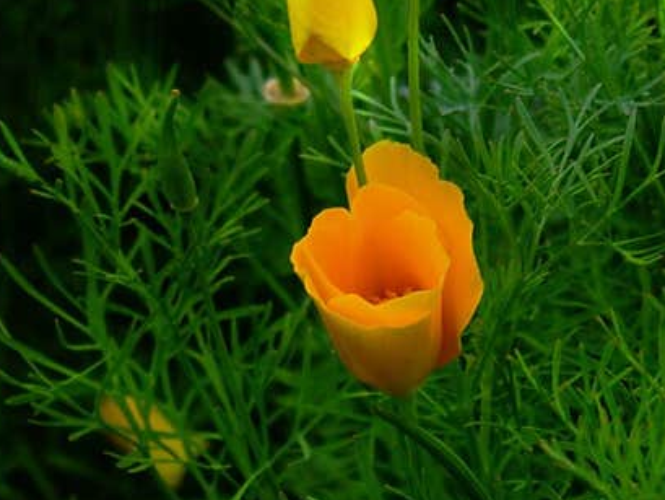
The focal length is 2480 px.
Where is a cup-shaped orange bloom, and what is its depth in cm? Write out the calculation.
Location: (392, 271)
Endpoints: (392, 393), (394, 144)
Apparent size = √((394 − 392)² + (393 − 144)²) = 249 px
Real size ≈ 4.4 cm
Distance = focal length × real size ÷ apparent size = 2480 × 4.4 ÷ 249 = 43.8 cm
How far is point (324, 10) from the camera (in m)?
0.457
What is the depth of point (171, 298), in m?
0.546
